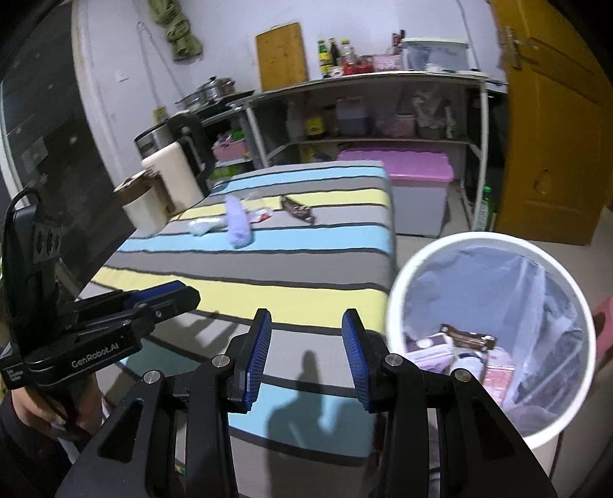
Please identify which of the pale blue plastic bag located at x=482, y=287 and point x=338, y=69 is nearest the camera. pale blue plastic bag located at x=482, y=287
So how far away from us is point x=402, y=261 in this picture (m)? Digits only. 0.933
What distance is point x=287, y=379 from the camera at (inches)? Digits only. 6.6
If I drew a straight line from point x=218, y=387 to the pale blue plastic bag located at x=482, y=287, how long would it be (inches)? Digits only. 12.2
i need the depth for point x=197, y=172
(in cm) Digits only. 49.7
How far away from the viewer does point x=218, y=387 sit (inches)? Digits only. 2.6
